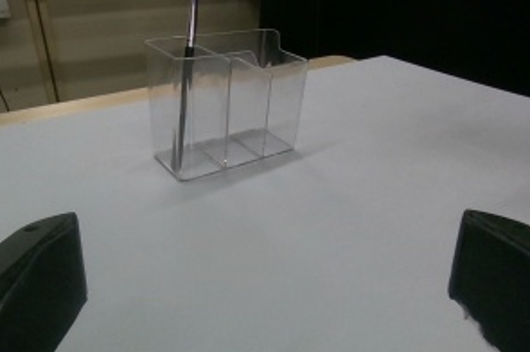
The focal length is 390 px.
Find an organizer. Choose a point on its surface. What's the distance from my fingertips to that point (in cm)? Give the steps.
Where the fingertips would meet: pixel (261, 227), depth ≈ 11.4 cm
Organizer: pixel (238, 83), depth ≈ 29.9 cm
Ahead = object depth − fingertip depth = 29.9 − 11.4 = 18.5 cm
Right of the fingertips ≈ -0.2 cm
Down from the fingertips ≈ -9.8 cm
Distance = √(ahead² + right² + down²) = √(18.5² + (-0.2)² + (-9.8)²) = 20.9 cm
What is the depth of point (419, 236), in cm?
27.9
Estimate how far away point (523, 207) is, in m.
0.32
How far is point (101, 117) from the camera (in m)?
0.42
